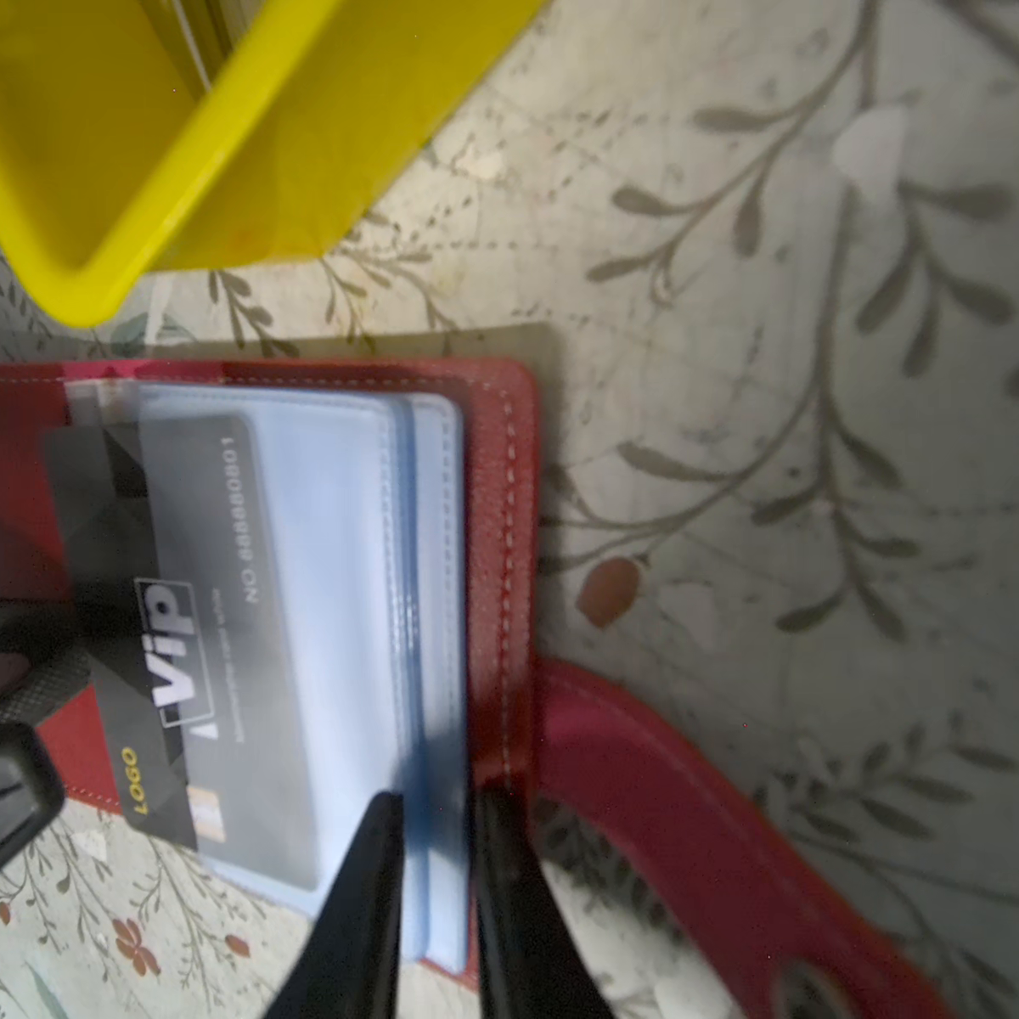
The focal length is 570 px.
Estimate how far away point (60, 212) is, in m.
0.064
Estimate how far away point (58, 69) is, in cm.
7.4
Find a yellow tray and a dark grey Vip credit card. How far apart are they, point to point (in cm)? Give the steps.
Yellow tray: at (87, 175), depth ≈ 6.9 cm
Dark grey Vip credit card: at (166, 536), depth ≈ 9.9 cm
Gap across the image ≈ 4.3 cm
Depth gap = 9.9 - 6.9 = 3.0 cm
Total distance = √(gap across the image² + depth gap²) = √(4.3² + 3.0²) = 5.2 cm
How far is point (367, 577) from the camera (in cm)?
8.4
